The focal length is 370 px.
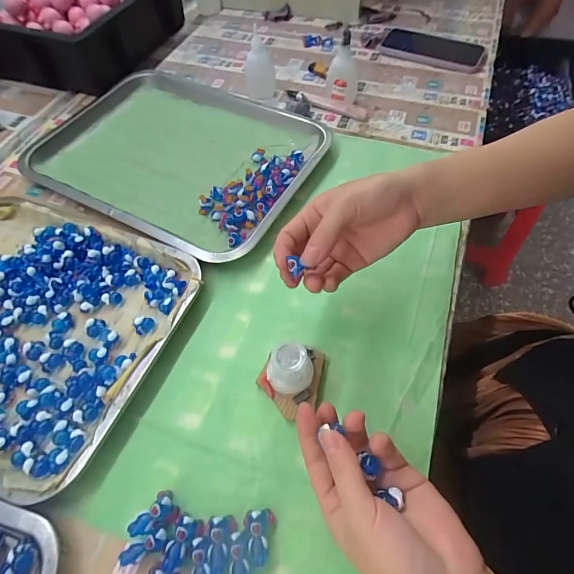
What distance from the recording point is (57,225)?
0.421m

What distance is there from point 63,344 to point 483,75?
2.248 feet

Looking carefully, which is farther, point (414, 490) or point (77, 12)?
point (77, 12)

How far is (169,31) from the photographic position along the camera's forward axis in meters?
0.718

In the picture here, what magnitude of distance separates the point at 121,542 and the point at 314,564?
13.7cm

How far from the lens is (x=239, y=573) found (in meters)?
0.238

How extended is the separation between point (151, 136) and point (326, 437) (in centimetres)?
46.5

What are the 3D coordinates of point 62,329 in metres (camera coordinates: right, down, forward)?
(-0.217, 0.041, 0.355)

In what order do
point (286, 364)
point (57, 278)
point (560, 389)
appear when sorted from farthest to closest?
point (57, 278) > point (560, 389) > point (286, 364)

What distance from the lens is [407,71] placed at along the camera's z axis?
1.936 ft

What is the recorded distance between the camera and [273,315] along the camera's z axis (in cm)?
35.9

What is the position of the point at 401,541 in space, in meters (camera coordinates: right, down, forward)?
(0.060, 0.133, 0.191)

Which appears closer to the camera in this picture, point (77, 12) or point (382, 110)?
point (382, 110)

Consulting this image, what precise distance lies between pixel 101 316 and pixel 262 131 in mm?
330

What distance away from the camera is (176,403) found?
31.6cm

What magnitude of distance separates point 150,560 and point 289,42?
0.770 m

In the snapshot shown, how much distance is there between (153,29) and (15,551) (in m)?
0.794

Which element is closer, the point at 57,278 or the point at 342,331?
the point at 342,331

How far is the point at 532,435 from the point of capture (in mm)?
308

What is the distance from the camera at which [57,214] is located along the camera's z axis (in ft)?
1.380

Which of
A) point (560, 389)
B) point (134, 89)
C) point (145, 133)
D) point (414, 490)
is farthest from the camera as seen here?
point (134, 89)

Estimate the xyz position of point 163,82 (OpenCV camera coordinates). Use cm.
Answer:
(-19.4, -32.0, 57.4)

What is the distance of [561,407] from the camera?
0.306 metres
